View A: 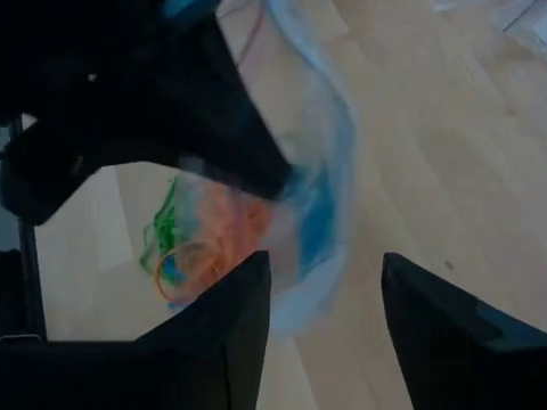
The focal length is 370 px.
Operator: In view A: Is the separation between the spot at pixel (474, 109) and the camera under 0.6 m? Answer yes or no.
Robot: yes
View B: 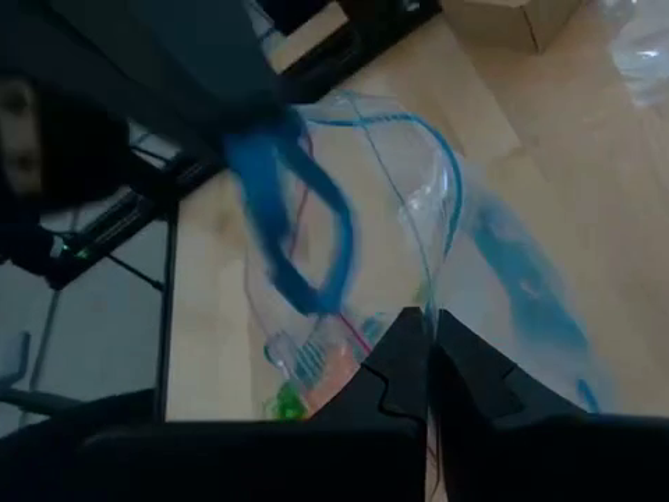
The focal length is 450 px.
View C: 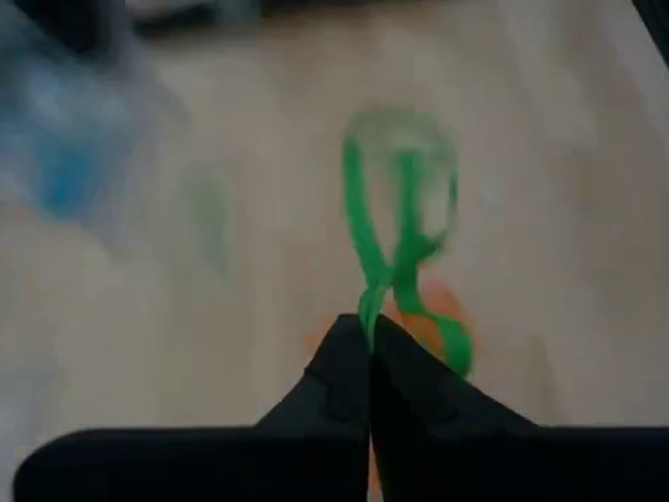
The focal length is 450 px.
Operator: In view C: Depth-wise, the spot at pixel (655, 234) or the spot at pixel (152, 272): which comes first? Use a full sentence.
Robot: Of the spot at pixel (655, 234) and the spot at pixel (152, 272), the lower depth value goes to the spot at pixel (655, 234).
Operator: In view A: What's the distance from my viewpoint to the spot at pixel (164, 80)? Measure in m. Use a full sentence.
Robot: The spot at pixel (164, 80) is at a depth of 0.120 m.
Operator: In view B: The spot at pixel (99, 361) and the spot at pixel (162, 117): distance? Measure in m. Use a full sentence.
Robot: The segment joining the spot at pixel (99, 361) and the spot at pixel (162, 117) has a length of 2.115 m.
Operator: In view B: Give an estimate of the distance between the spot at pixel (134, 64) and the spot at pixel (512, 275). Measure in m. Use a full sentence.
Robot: A string stretched from the spot at pixel (134, 64) to the spot at pixel (512, 275) would measure 0.284 m.
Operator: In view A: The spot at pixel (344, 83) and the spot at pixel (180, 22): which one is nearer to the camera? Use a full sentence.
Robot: Checking the spot at pixel (344, 83) against the spot at pixel (180, 22), the one with less depth is the spot at pixel (180, 22).
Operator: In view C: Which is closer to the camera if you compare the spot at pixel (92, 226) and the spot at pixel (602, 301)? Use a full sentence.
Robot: Of the spot at pixel (92, 226) and the spot at pixel (602, 301), the shallower in depth is the spot at pixel (602, 301).
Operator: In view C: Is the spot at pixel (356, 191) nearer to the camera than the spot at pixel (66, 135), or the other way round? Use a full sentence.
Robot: Of the spot at pixel (66, 135) and the spot at pixel (356, 191), nearest the camera position is the spot at pixel (356, 191).
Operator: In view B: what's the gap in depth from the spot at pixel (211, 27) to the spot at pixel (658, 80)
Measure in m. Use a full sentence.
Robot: Along the viewing axis, the spot at pixel (658, 80) lies beyond the spot at pixel (211, 27) by 0.231 m.
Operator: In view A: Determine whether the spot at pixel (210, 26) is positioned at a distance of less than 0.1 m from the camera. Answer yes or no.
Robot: no
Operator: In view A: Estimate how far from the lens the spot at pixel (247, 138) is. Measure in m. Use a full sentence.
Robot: Seen from the camera, the spot at pixel (247, 138) lies at a depth of 0.137 m.
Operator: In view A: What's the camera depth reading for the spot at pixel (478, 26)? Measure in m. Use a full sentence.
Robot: Measured from the camera, the spot at pixel (478, 26) is 0.347 m away.
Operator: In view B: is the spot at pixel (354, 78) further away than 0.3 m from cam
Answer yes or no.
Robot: yes
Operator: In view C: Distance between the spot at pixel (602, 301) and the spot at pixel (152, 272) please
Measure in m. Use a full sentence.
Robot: Between the spot at pixel (602, 301) and the spot at pixel (152, 272), the distance is 0.370 m.
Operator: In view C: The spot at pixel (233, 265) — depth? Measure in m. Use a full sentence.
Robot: The spot at pixel (233, 265) lies at roughly 0.397 m from the camera.
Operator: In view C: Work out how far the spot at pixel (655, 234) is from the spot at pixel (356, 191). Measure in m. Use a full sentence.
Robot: A string stretched from the spot at pixel (655, 234) to the spot at pixel (356, 191) would measure 0.235 m.
